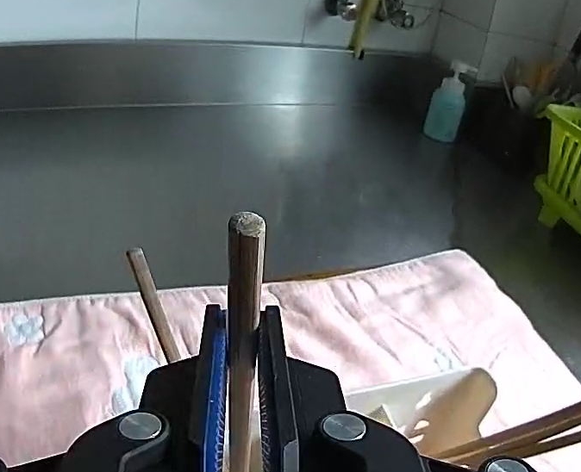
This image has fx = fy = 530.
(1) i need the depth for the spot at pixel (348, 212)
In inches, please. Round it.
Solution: 29 in
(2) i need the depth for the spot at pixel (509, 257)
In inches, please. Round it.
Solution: 28 in
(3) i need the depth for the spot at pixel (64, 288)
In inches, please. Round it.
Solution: 20 in
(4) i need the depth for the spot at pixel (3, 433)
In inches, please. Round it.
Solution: 14 in
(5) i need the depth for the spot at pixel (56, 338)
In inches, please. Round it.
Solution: 17 in
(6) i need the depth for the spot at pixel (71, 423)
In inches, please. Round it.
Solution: 15 in
